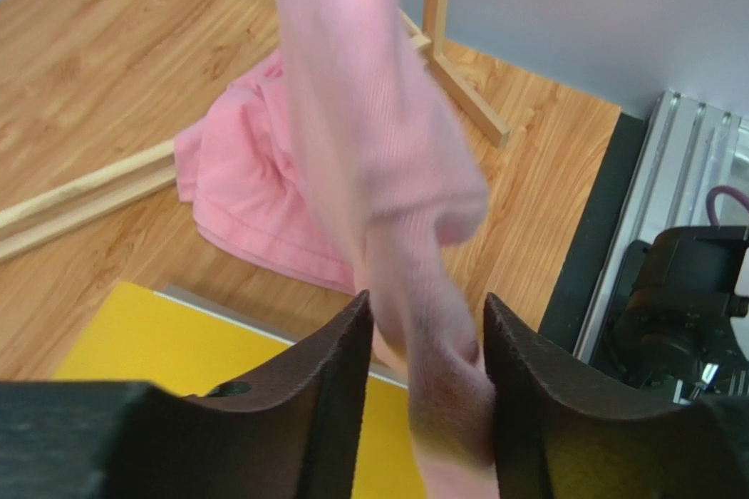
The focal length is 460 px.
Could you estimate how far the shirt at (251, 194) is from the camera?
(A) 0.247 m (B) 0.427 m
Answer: B
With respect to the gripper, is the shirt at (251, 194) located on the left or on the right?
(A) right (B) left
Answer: B
